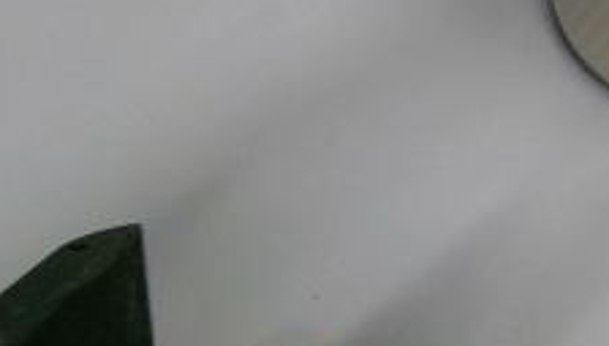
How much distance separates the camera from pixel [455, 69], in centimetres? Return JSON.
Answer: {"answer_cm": 18.8}
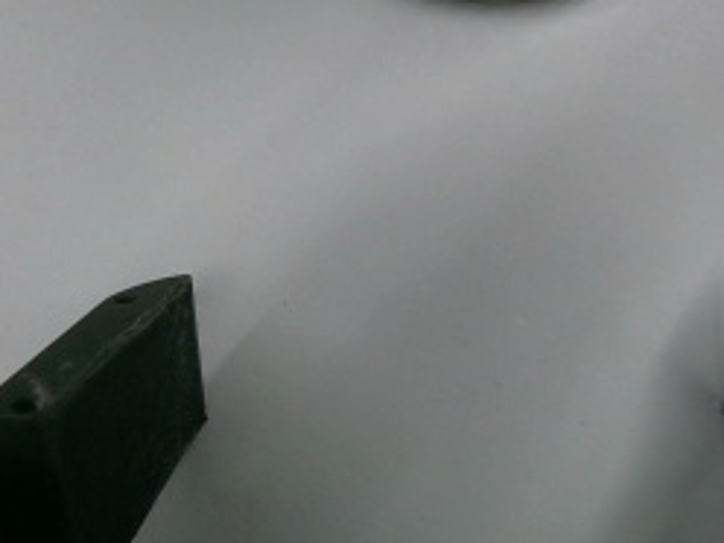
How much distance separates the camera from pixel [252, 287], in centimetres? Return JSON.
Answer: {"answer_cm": 11.0}
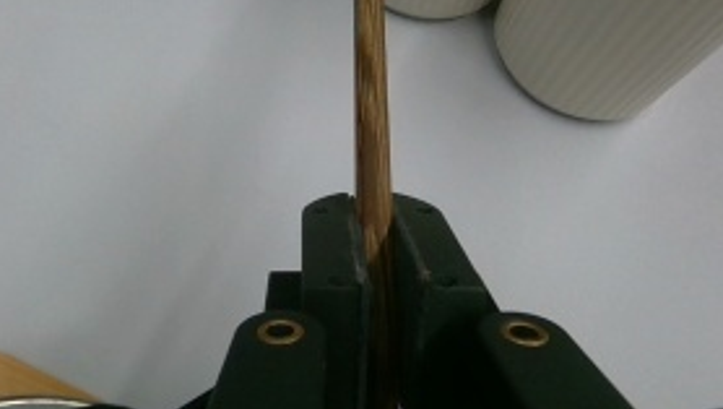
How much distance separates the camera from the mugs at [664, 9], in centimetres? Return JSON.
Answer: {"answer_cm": 20.2}
